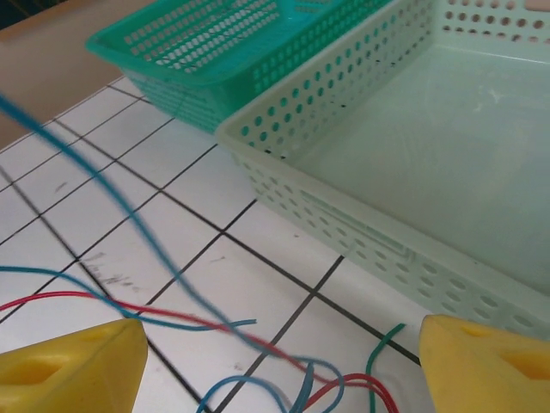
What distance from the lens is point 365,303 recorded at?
0.23 meters

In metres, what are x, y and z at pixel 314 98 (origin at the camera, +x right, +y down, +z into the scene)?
(0.036, -0.101, 0.306)

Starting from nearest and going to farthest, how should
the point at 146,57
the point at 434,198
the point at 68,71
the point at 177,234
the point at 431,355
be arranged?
1. the point at 431,355
2. the point at 434,198
3. the point at 177,234
4. the point at 146,57
5. the point at 68,71

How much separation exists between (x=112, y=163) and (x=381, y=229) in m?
0.35

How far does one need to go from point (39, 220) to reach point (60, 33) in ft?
1.17

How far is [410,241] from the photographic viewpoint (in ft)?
0.52

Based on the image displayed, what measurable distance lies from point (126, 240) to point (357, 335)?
220 mm

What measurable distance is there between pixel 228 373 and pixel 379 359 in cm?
9.5

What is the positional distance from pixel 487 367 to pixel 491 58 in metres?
0.42

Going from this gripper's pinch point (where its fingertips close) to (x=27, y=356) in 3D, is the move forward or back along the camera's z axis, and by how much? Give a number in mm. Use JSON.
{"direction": "back", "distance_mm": 23}

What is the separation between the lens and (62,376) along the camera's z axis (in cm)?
6.2

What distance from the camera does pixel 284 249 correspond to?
270 mm

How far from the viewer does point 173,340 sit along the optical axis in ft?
0.79

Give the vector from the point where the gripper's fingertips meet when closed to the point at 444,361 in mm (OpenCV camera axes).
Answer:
(39, 2, -13)

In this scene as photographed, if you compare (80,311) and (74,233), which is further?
(74,233)

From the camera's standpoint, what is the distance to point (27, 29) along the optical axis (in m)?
0.51

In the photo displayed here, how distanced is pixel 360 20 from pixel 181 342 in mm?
354

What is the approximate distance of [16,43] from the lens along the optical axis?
510 mm

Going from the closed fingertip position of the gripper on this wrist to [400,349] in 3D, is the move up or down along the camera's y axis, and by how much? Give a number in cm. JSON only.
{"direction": "down", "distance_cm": 5.0}

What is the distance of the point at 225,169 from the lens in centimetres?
35.1

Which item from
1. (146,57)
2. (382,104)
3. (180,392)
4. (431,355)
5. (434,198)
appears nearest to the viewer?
(431,355)

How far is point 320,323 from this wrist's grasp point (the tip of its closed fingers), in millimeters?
142

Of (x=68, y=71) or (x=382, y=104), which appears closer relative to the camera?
(x=382, y=104)

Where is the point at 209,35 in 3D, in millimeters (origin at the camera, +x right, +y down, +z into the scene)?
(-94, -250, 484)

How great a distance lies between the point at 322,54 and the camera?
29.3cm

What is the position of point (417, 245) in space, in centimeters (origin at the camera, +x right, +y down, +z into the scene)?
(6.5, 1.6, 15.5)

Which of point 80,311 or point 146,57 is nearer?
point 80,311
